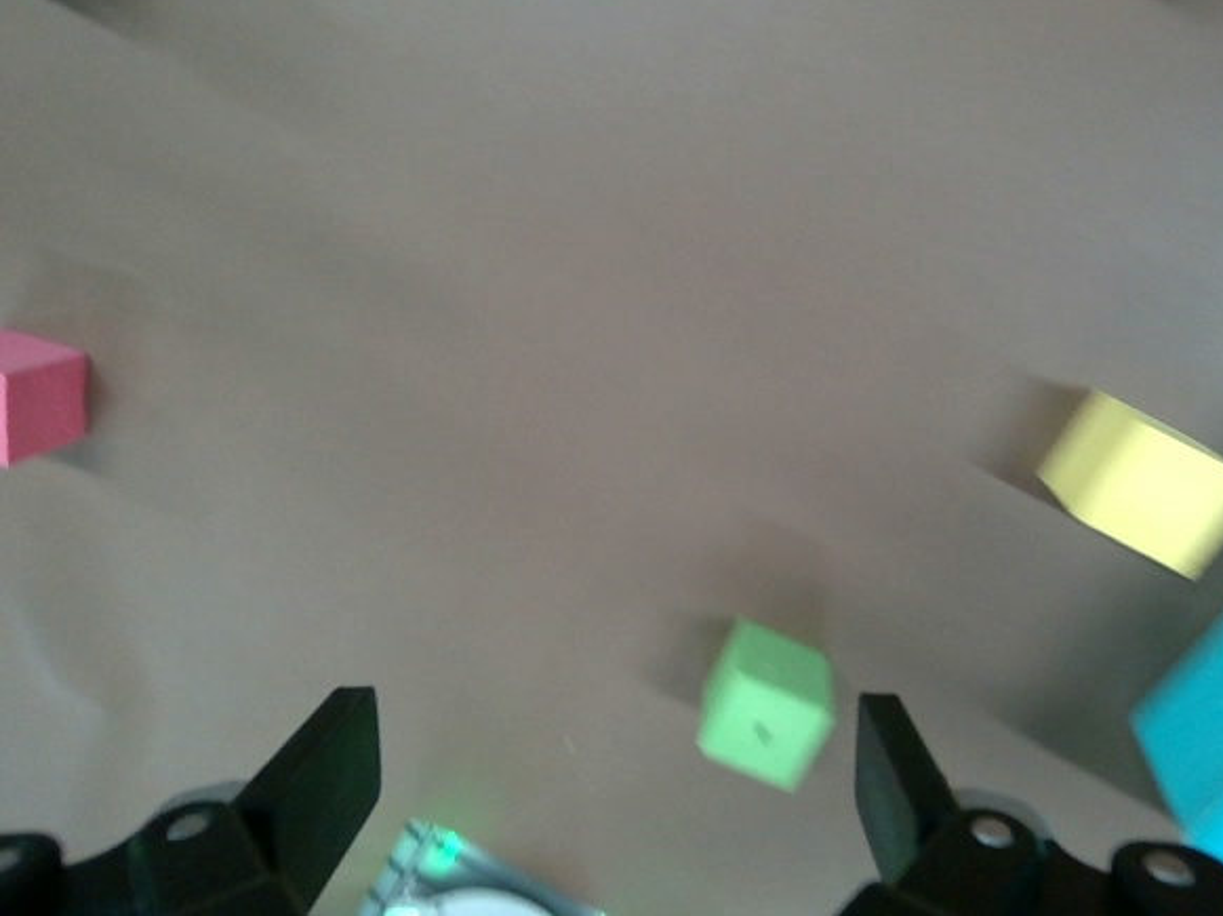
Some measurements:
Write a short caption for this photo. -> Colorful blocks scattered on a plain surface in front of a black gripper.
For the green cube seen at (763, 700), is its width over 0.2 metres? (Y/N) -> N
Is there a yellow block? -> Yes, on the right.
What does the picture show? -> Pink, green, yellow and blue blocks lie on a grayish surface, with black gripper fingers and part of a device with a green light at the bottom edge.
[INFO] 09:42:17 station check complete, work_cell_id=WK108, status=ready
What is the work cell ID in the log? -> WK108
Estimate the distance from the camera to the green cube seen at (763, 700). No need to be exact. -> about 0.48 metres
